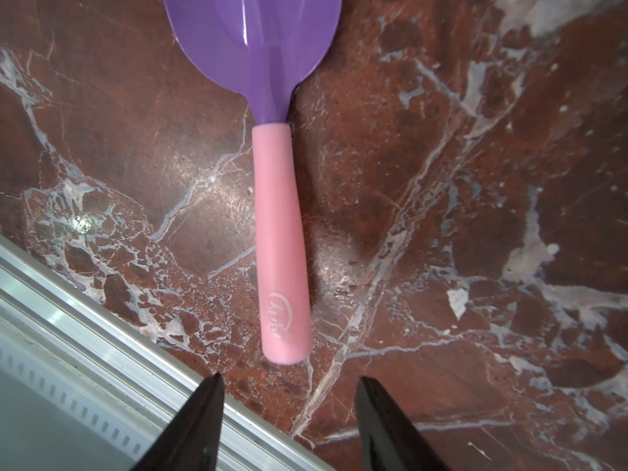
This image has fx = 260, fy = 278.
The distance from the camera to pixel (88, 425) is 219mm.
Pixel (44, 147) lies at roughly 140mm from the camera.
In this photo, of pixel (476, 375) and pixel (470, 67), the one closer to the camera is pixel (470, 67).
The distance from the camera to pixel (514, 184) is 121mm.
